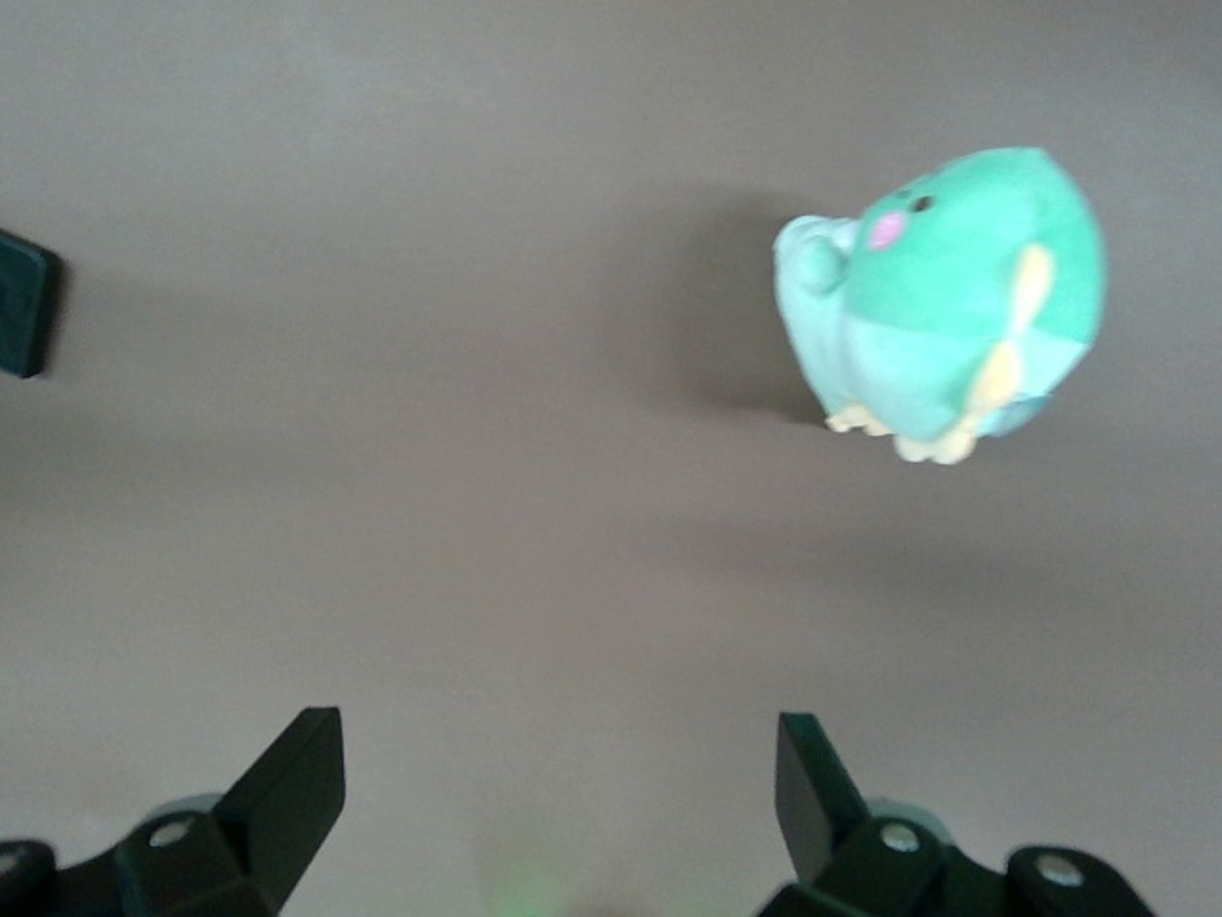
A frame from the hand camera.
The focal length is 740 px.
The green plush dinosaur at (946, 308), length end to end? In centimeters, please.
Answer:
16.8
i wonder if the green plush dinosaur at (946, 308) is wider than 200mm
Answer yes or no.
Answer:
no
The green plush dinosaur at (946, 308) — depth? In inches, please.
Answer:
11.6
